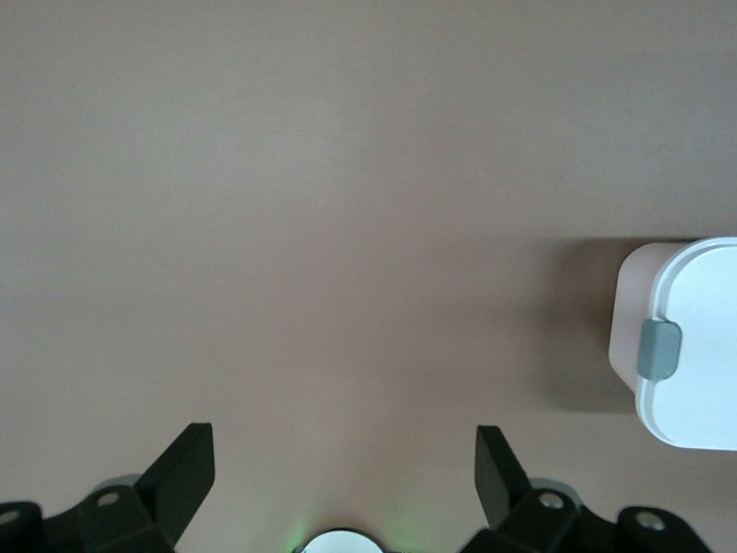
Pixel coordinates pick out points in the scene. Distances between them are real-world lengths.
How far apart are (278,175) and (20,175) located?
367mm

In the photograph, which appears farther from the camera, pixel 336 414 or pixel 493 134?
pixel 336 414

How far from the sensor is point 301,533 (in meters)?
0.715

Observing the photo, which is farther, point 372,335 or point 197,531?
point 197,531

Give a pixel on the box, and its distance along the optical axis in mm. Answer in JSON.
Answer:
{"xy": [696, 346], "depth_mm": 463}

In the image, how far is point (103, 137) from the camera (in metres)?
0.600

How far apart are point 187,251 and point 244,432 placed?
0.941 feet

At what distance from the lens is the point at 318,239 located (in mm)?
613

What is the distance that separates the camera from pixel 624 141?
0.563 meters

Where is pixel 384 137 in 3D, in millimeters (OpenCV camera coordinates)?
(16, -187, 580)

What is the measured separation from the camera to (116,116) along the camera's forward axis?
1.947 ft

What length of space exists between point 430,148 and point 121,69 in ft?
1.370

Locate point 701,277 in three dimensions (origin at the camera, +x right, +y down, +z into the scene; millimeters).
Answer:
(334, -4, 448)

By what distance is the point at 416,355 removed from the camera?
640mm

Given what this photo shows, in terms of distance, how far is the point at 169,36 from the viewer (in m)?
0.568

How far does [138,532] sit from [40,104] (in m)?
0.708

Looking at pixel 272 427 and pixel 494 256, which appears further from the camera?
pixel 272 427

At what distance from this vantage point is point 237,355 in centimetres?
65.6
